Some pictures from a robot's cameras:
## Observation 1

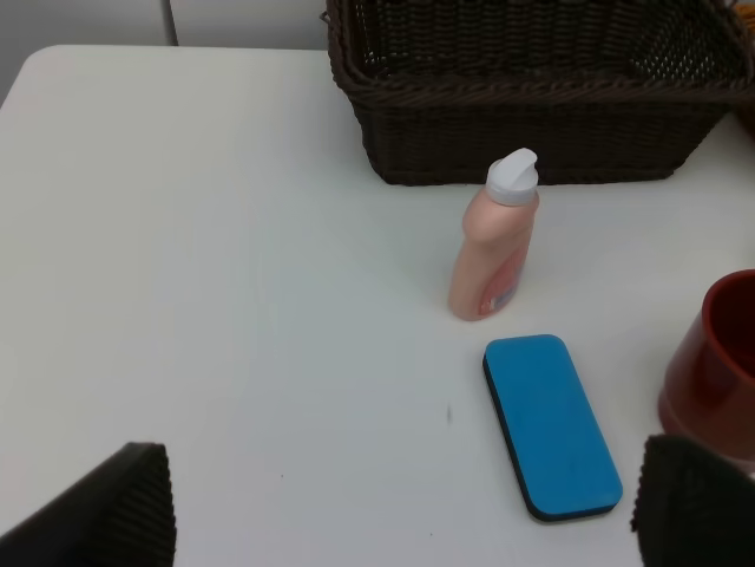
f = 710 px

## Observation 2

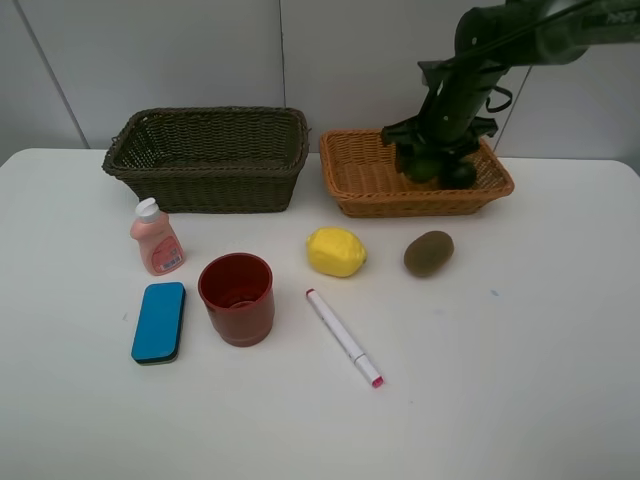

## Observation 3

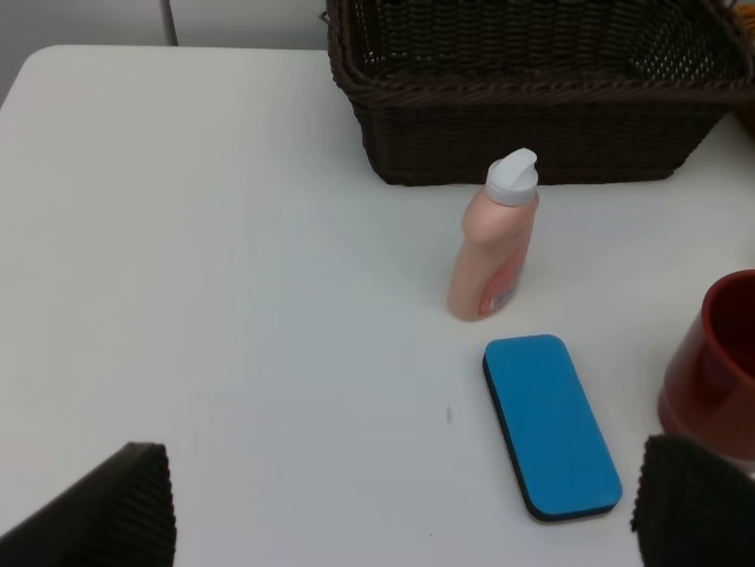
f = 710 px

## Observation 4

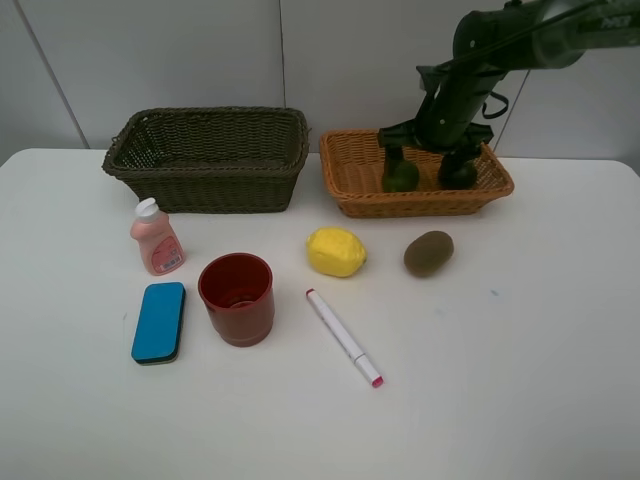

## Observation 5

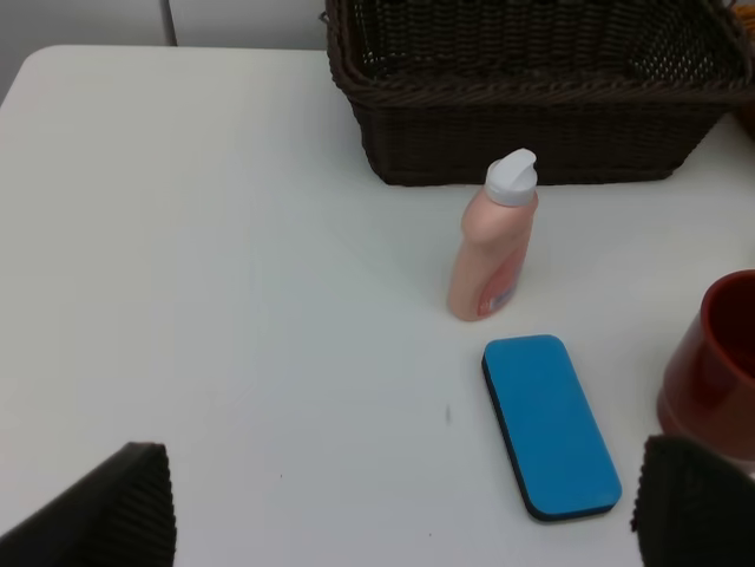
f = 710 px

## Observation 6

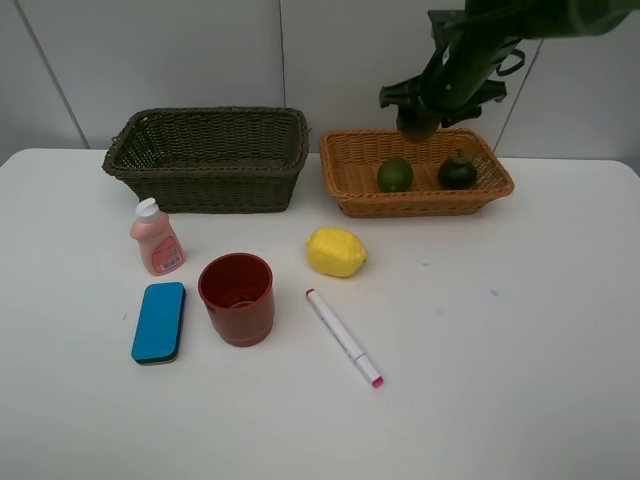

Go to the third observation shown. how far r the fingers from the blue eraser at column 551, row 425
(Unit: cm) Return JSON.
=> {"estimate_cm": 30.8}
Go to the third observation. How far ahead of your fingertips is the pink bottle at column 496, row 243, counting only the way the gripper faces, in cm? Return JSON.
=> {"estimate_cm": 28.7}
